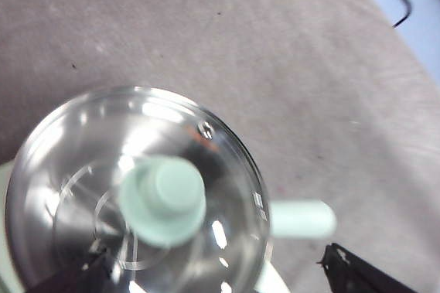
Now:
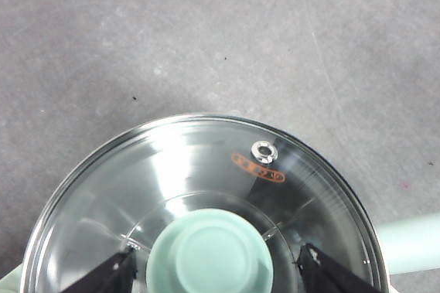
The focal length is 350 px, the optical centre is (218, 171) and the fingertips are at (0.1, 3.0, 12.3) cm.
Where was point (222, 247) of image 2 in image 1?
[185, 176]
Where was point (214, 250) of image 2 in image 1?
[180, 177]
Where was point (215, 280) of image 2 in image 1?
[179, 194]
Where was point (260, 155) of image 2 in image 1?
[204, 131]
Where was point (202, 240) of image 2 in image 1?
[173, 169]
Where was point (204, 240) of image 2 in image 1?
[174, 170]
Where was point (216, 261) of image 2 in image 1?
[181, 184]
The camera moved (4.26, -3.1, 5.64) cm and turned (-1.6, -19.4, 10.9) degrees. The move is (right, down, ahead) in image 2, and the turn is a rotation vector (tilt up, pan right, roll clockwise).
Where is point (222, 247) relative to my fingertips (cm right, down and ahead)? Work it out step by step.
Same point in image 1: (185, 176)
Lens distortion: small
Without the rotation = (185, 176) rotated by (1.6, 19.4, -10.9) degrees = (305, 161)
Shift in y = 161 - 247 = -86 px
Pixels from centre = 161 - 171 = -10 px
Depth = (focal length × move down - pixels from centre × move ahead) / shift = (350 × (-3.1) - (-10) × 5.64) / (-86) = (-1085 - (-56.4)) / (-86) = -1028.6 / (-86) = 12.0 cm
Right of the camera = (x - centre x) × depth / focal length = (222 - 218) × 12.0 / 350 = 0.1 cm
Down from the camera = (y - centre y) × depth / focal length = (247 - 171) × 12.0 / 350 = 2.6 cm
Offset = (right, down, depth) - fingertips = (0.1, 2.6, 12.0) - (0.1, 3.0, 12.3) = (0.0, -0.4, -0.3) cm
Between the fingers? yes
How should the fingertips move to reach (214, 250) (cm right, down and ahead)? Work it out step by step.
Same point in image 1: (180, 177)
Lens distortion: small
Without the rotation = (180, 177) rotated by (1.6, 19.4, -10.9) degrees = (300, 163)
Shift in y = 163 - 250 = -87 px
Pixels from centre = 163 - 171 = -8 px
Depth = (focal length × move down - pixels from centre × move ahead) / shift = (350 × (-3.1) - (-8) × 5.64) / (-87) = (-1085 - (-45.12)) / (-87) = -1039.88 / (-87) = 12.0 cm
Right of the camera = (x - centre x) × depth / focal length = (214 - 218) × 12.0 / 350 = -0.1 cm
Down from the camera = (y - centre y) × depth / focal length = (250 - 171) × 12.0 / 350 = 2.7 cm
Offset = (right, down, depth) - fingertips = (-0.1, 2.7, 12.0) - (0.1, 3.0, 12.3) = (-0.2, -0.3, -0.3) cm
Between the fingers? yes
